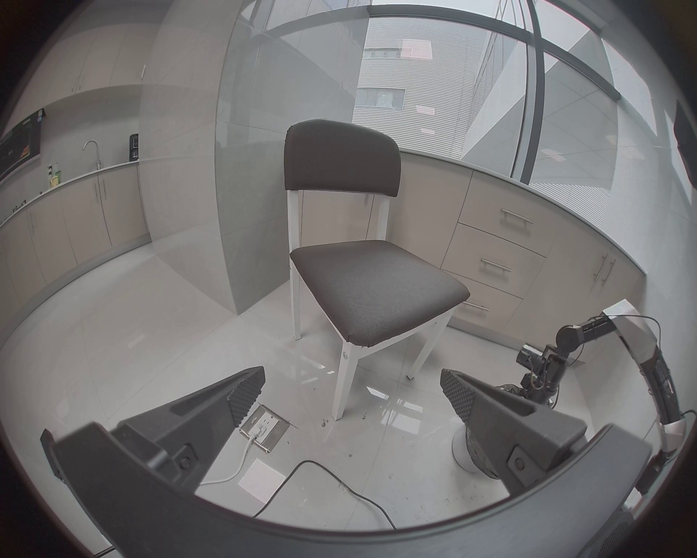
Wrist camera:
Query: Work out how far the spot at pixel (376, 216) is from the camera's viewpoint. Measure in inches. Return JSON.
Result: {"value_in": 32.8}
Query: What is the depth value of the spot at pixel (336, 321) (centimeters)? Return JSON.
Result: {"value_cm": 31.6}
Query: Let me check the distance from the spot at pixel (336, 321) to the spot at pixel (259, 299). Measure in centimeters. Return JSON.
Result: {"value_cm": 76.2}
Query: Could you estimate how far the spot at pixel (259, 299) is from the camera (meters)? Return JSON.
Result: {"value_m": 0.929}
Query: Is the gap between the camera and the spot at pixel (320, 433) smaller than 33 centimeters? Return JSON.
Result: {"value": false}
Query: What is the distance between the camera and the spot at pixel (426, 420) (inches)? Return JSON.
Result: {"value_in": 21.2}
